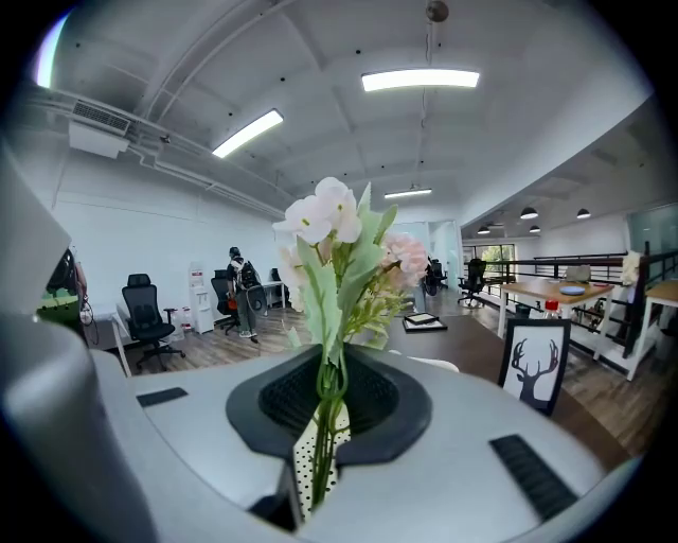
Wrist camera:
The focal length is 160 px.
Operator: In this picture, how far from the camera is point 414,161?
[A] 5.7 feet
[B] 11.6 feet
[C] 23.6 feet
[D] 48.1 feet
Robot: [B]
Operator: camera to point 356,228 distance pls
[A] 0.1 feet
[B] 0.2 feet
[C] 0.3 feet
Robot: [C]
Operator: Give me the depth of point 413,205.
[A] 24.2 feet
[B] 9.0 feet
[C] 14.8 feet
[D] 5.5 feet
Robot: [C]
Operator: What's the length of the vector from point 214,248 to point 356,228?
[A] 12.7 feet
[B] 18.7 feet
Robot: [A]
Operator: Is point 408,165 farther from the camera than point 214,248?
[A] Yes
[B] No
Robot: [A]
Operator: How far off is point 404,343 from point 362,405?
[A] 1.1 feet
[B] 2.0 feet
Robot: [B]
Operator: Which is farther out, point 362,405 or point 404,343?
[A] point 404,343
[B] point 362,405
Robot: [A]
